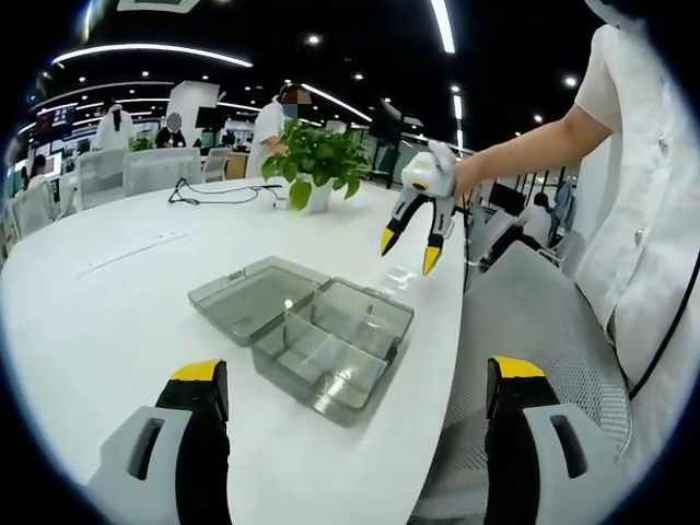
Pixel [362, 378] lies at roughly 218 mm from the camera.
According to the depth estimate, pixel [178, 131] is 2421 mm from the camera.
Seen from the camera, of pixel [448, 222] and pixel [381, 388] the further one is pixel [448, 222].
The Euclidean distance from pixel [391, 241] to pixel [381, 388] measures 245 mm.
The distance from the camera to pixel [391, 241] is 388 mm.
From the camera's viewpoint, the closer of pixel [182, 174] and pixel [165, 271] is pixel [165, 271].
